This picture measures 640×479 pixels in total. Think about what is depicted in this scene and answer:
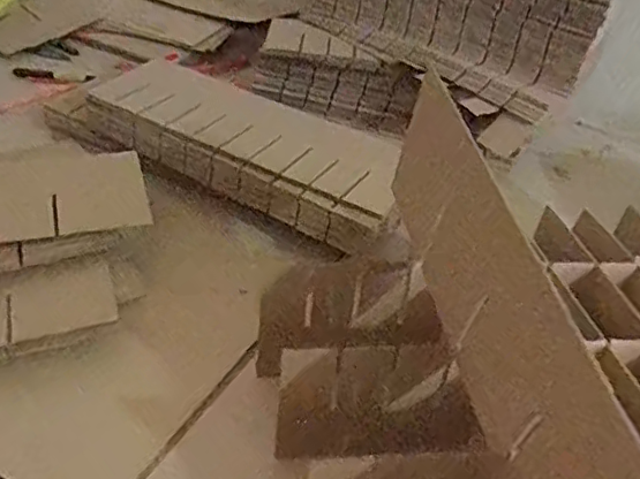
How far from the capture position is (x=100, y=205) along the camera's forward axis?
839 mm

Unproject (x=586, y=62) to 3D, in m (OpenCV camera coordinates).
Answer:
(0.340, -0.226, 0.825)

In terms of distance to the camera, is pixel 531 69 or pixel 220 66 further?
pixel 220 66

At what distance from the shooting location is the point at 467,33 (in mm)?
775

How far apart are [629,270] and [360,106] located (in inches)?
17.11

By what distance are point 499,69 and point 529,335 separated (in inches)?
17.27

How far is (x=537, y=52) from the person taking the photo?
2.450 feet

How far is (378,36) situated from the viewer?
2.684 feet

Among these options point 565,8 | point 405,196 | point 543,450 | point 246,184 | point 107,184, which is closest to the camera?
point 543,450

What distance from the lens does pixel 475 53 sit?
77.7 centimetres

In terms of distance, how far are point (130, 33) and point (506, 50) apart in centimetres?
51.6

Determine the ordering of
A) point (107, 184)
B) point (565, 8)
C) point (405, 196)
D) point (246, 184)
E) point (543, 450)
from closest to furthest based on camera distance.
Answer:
point (543, 450), point (405, 196), point (246, 184), point (565, 8), point (107, 184)

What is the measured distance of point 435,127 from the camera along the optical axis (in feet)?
1.44

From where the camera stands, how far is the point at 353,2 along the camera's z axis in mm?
827

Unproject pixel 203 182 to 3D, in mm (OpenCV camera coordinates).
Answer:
(-115, -56, 638)

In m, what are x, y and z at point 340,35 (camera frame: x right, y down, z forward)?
(0.027, -0.262, 0.828)

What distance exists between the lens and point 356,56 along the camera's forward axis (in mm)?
796

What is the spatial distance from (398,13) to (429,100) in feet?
1.34

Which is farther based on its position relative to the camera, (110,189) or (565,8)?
(110,189)

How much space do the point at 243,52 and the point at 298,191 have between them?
362 millimetres

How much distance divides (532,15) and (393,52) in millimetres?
169

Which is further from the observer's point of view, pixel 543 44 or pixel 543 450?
pixel 543 44

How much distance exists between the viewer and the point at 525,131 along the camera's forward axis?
719 mm
